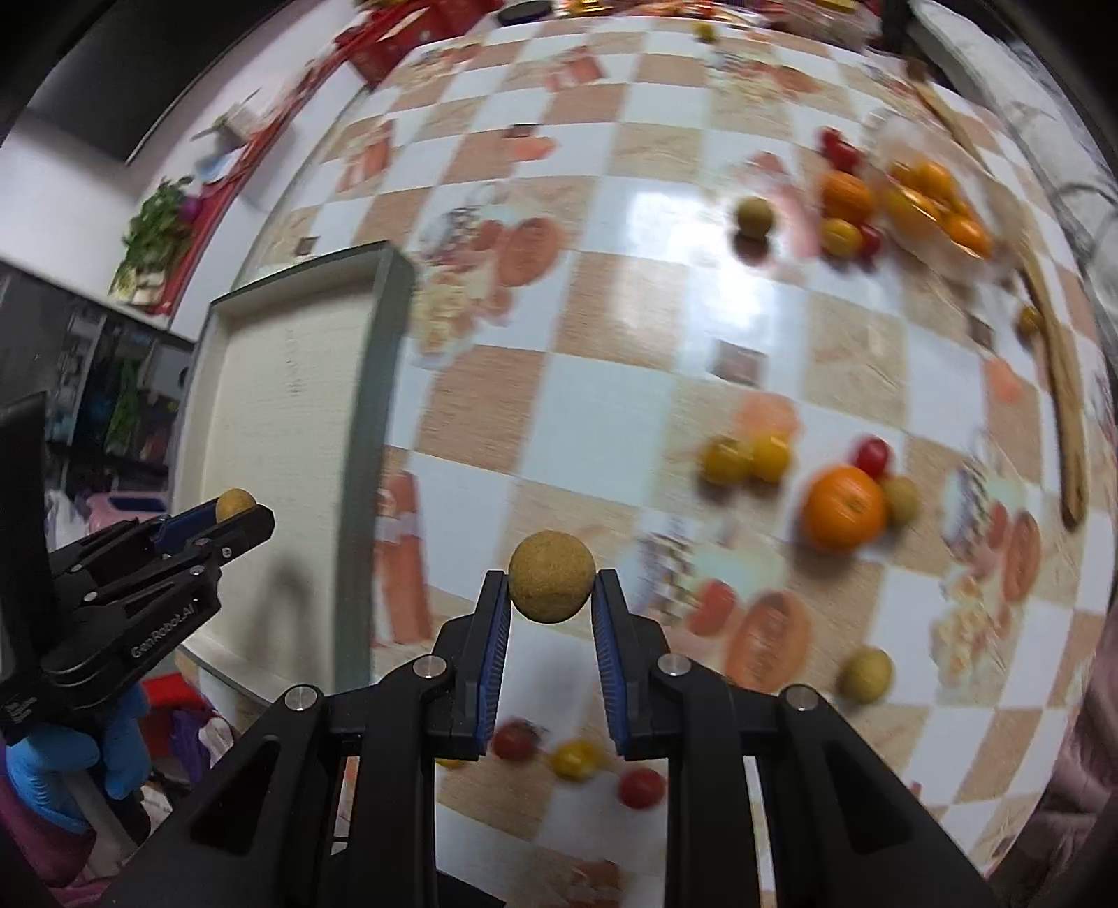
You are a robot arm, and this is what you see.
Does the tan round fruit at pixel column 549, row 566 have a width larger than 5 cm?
No
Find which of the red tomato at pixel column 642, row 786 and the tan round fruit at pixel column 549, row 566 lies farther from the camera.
The red tomato lies farther out.
